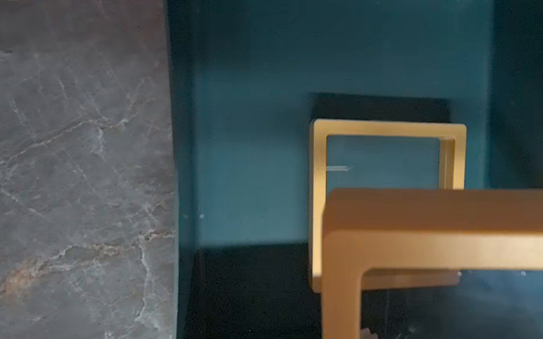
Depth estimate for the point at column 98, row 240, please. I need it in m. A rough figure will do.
0.23 metres
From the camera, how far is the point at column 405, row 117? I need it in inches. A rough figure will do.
9 inches
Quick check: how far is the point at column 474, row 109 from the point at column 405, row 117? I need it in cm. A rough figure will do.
5 centimetres
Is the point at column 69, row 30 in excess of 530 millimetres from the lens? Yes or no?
No
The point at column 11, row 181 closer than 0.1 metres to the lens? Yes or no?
No
